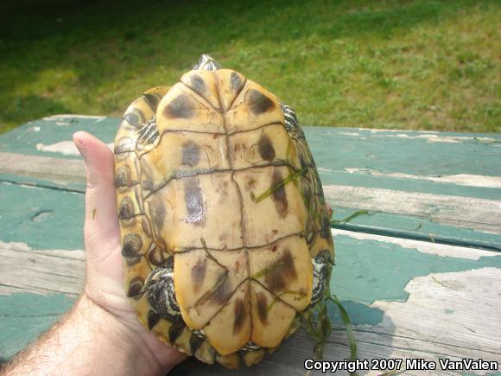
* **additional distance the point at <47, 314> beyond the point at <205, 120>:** 10.2 centimeters
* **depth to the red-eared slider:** 55.3 centimeters
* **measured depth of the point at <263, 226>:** 55.4 centimeters
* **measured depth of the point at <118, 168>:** 62.5 centimeters
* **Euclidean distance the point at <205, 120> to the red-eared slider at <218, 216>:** 7.2 centimeters
